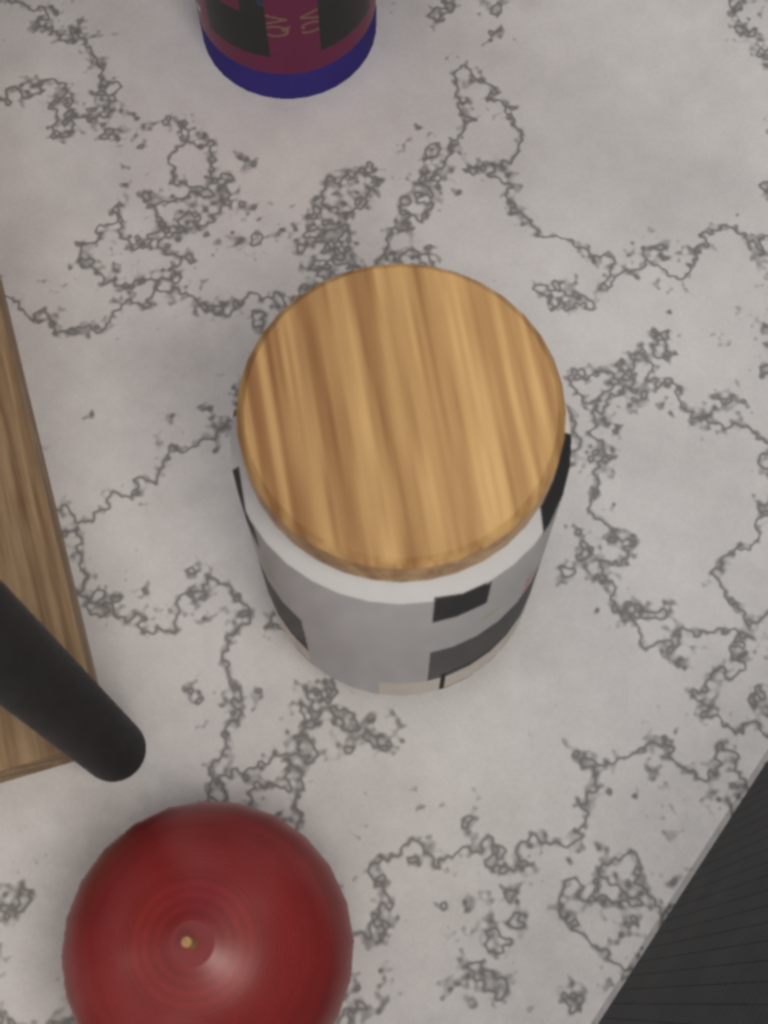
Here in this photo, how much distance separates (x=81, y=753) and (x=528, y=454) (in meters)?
0.152

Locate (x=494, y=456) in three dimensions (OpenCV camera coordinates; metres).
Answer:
(0.025, -0.013, 0.336)

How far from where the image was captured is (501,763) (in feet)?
1.470

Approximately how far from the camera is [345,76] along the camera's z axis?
20.63 inches

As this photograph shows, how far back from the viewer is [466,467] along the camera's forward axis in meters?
0.335

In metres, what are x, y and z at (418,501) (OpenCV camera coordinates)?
(0.008, -0.002, 0.333)

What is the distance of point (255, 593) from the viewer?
18.34 inches

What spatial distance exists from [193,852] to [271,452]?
0.362 ft

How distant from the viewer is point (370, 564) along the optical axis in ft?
1.082

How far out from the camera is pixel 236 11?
0.482 m

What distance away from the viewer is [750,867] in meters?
0.693

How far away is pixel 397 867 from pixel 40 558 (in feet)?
0.473

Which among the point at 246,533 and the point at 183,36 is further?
the point at 183,36

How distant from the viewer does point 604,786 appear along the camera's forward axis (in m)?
0.446

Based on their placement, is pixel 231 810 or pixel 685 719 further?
pixel 685 719

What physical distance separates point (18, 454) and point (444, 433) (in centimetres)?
18.0

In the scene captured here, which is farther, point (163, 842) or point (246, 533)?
point (246, 533)
